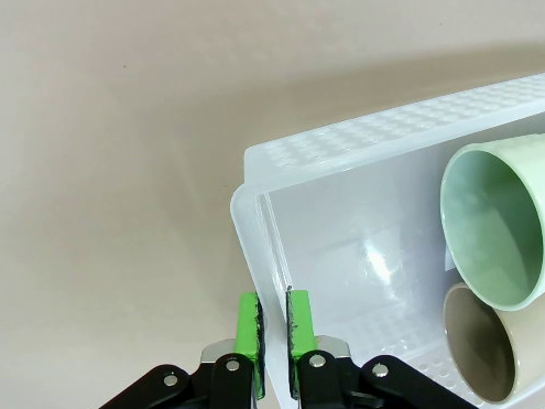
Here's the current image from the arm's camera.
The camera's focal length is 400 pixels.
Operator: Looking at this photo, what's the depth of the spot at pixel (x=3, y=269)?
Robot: Roughly 25.7 cm.
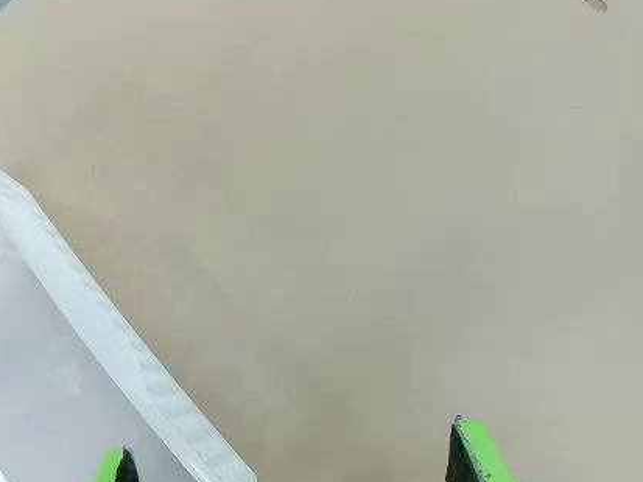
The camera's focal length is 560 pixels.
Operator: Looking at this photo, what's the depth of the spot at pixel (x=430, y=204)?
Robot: Roughly 25.3 cm.
